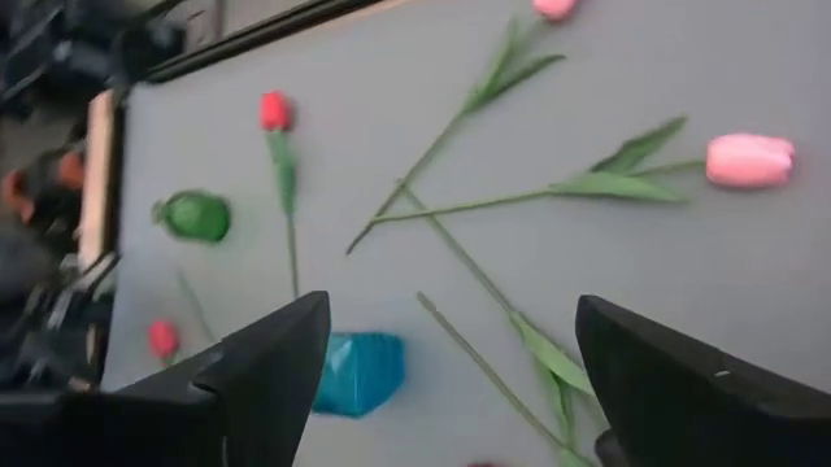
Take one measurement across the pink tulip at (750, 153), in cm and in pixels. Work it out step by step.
True size: about 3.6 cm
Edge pixels: (750, 134), (750, 187)
Size in the image = 187 - 134 = 53 px
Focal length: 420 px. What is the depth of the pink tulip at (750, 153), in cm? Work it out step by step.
Depth = focal length * true size / size in the image = 420 * 3.6 / 53 = 28.5 cm
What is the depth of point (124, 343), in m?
0.65
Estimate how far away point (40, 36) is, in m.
1.79
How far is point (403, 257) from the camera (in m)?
0.42
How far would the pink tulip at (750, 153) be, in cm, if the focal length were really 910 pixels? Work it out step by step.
Depth = focal length * true size / size in the image = 910 * 3.6 / 53 = 61.8 cm
